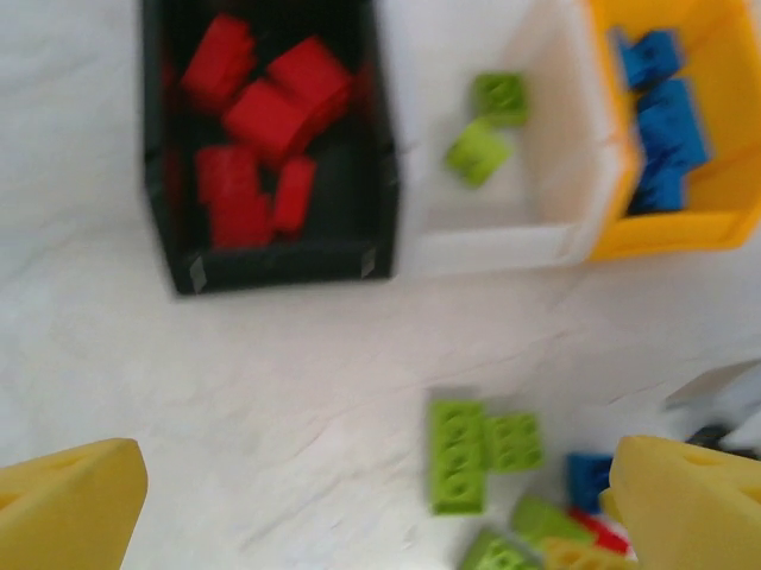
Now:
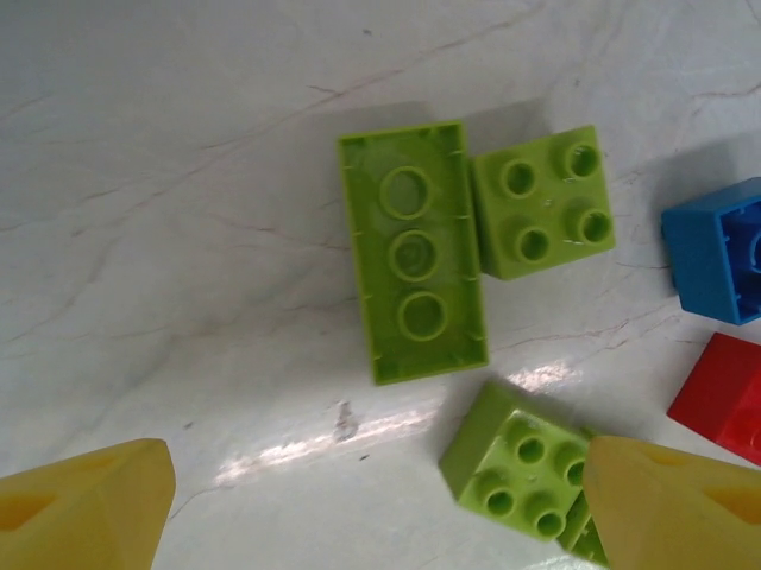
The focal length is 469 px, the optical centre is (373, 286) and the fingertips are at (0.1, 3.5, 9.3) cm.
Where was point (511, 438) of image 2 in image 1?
[493, 556]
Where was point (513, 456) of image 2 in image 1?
[493, 565]
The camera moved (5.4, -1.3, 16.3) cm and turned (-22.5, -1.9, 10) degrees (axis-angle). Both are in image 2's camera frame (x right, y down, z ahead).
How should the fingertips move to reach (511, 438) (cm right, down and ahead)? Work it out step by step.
In image 1: (493, 556)
Lens distortion: small
Without the rotation = (493, 556) rotated by (22.5, 1.9, -10) degrees = (520, 327)
Disparity in y = 327 - 438 = -111 px
Pixels from centre = 327 - 286 = 41 px
Depth = (focal length * move down - pixels from centre * move ahead) / disparity = (469 * (-1.3) - 41 * 16.3) / (-111) = (-609.7 - 668.3) / (-111) = -1278 / (-111) = 11.5 cm
Right of the camera = (x - centre x) * depth / focal length = (511 - 373) * 11.5 / 469 = 3.4 cm
Down from the camera = (y - centre y) * depth / focal length = (438 - 286) * 11.5 / 469 = 3.7 cm
Offset = (right, down, depth) - fingertips = (3.4, 3.7, 11.5) - (0.1, 3.5, 9.3) = (3.3, 0.2, 2.2) cm
Is that point where the fingertips would close? no
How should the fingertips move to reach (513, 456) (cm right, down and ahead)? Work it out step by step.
In image 1: (493, 565)
Lens distortion: small
Without the rotation = (493, 565) rotated by (22.5, 1.9, -10) degrees = (520, 334)
Disparity in y = 334 - 456 = -122 px
Pixels from centre = 334 - 286 = 48 px
Depth = (focal length * move down - pixels from centre * move ahead) / disparity = (469 * (-1.3) - 48 * 16.3) / (-122) = (-609.7 - 782.4) / (-122) = -1392.1 / (-122) = 11.4 cm
Right of the camera = (x - centre x) * depth / focal length = (513 - 373) * 11.4 / 469 = 3.4 cm
Down from the camera = (y - centre y) * depth / focal length = (456 - 286) * 11.4 / 469 = 4.1 cm
Offset = (right, down, depth) - fingertips = (3.4, 4.1, 11.4) - (0.1, 3.5, 9.3) = (3.3, 0.6, 2.1) cm
Is that point where the fingertips would close? no
